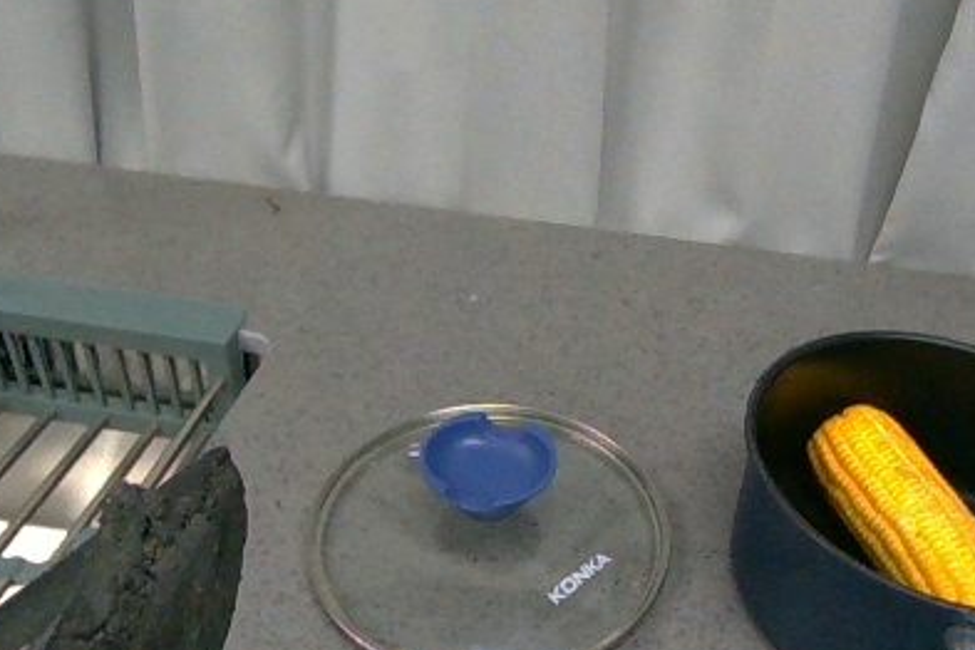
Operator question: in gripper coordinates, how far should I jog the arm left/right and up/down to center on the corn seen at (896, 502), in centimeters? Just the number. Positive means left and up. -13.5, -21.6
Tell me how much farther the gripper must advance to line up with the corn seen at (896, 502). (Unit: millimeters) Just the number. 244
